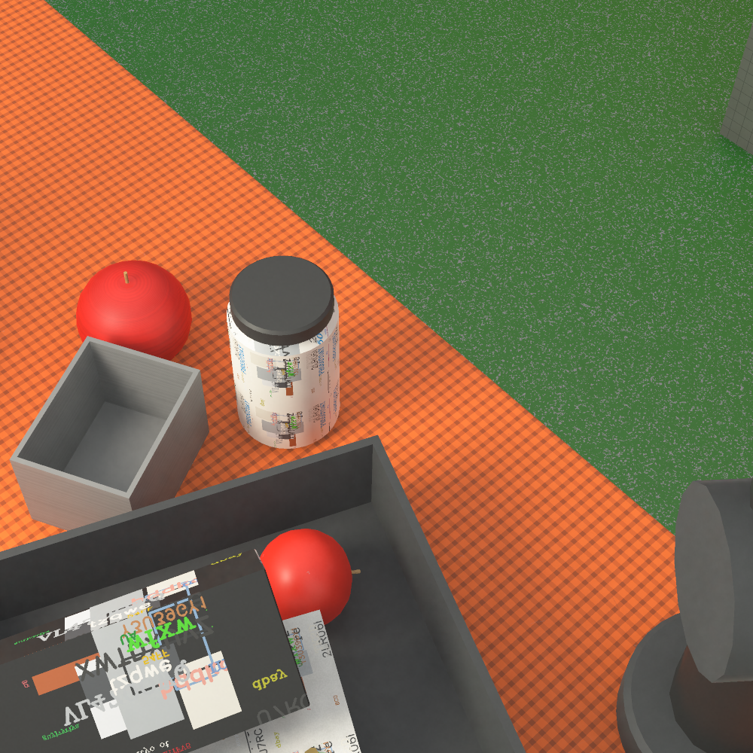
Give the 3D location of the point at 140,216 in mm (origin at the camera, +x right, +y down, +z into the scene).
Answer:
(-195, -132, 1082)

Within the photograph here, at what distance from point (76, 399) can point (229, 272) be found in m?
0.189

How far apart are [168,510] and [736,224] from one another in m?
1.668

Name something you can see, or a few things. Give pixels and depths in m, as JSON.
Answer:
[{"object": "jar", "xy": [285, 351], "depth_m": 0.853}]

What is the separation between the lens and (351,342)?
1.006 metres

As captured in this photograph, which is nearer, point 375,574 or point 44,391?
point 375,574

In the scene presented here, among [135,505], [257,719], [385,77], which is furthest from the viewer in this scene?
[385,77]

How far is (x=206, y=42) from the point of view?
254.6 centimetres

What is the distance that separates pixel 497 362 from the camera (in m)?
2.086

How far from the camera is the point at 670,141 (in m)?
2.400

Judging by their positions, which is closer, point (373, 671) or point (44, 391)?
point (373, 671)

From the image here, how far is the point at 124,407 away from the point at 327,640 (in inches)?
10.69

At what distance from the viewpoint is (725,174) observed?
235.0 cm

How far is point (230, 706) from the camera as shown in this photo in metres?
0.728

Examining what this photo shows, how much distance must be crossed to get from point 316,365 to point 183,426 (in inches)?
4.05

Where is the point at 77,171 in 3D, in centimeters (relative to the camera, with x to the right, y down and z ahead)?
(-25.4, -17.4, 111.3)

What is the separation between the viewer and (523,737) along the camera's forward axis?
81.9 centimetres

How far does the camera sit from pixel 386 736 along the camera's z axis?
0.815 metres
